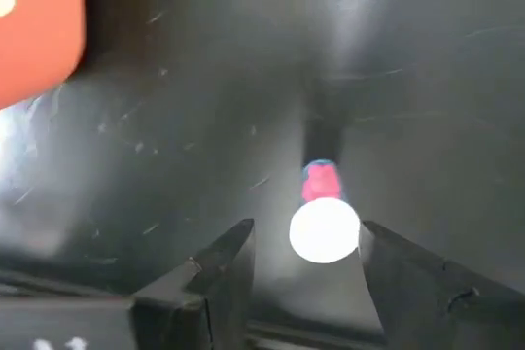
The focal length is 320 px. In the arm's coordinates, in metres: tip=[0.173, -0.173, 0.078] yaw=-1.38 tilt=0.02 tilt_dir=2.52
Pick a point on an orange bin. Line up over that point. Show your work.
Orange bin: pixel (25, 33)
Spot straight below the gripper: (299, 160)
Gap right in the picture ≈ -0.111 m
Gap up in the picture ≈ 0.066 m
Picture right, in the arm's axes = (cos(yaw), sin(yaw)) = (cos(-1.38), sin(-1.38)) = (0.190, -0.982)
Picture up, in the arm's axes = (-sin(yaw), cos(yaw)) = (0.982, 0.190)
Move = gap right * picture right + gap up * picture up = -0.111 * (0.190, -0.982) + 0.066 * (0.982, 0.190) = (0.044, 0.122) m
Target = tip + move = (0.173, -0.173) + (0.044, 0.122) = (0.217, -0.051) m
Distance to move = sqrt(0.044^2 + 0.122^2) = 0.130 m
Lined up before the move (within 0.02 m)? 0.130 >= 0.02, so no
